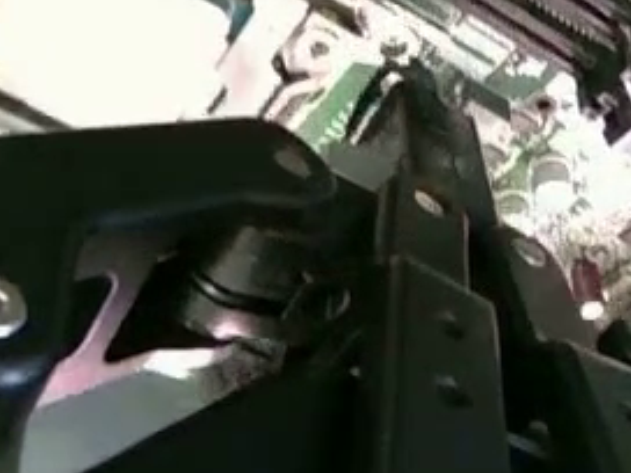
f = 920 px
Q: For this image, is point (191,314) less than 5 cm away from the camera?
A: No
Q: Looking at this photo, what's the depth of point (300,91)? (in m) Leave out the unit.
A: 0.18
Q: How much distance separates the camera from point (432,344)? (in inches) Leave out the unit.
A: 4
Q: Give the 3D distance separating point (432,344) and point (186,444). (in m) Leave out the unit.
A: 0.03
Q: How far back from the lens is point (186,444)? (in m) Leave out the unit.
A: 0.08
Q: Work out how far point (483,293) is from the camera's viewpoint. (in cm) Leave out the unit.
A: 12
